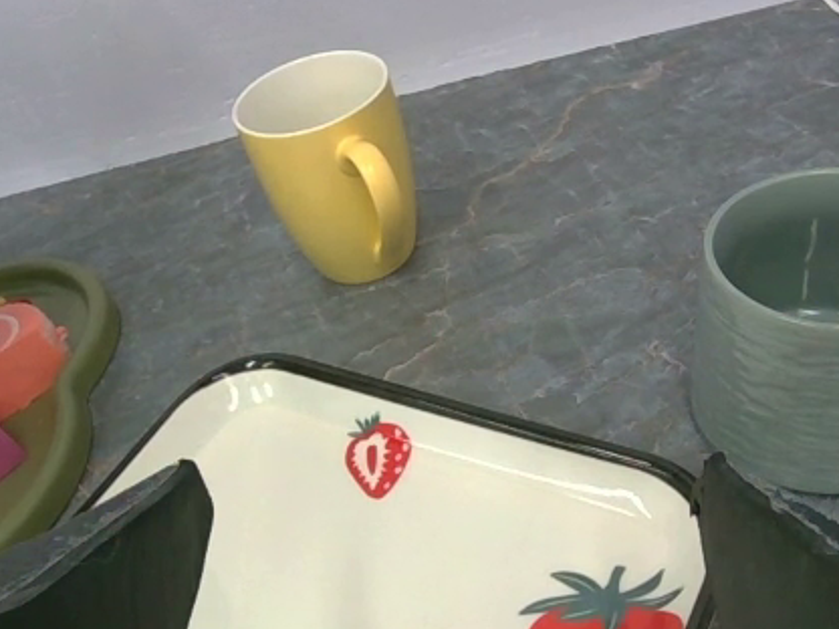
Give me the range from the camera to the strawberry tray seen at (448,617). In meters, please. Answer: 0.327 metres
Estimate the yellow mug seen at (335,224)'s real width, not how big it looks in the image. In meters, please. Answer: 0.074 metres
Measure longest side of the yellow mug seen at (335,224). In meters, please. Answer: 0.120 metres
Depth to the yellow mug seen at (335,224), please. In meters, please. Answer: 0.441 metres
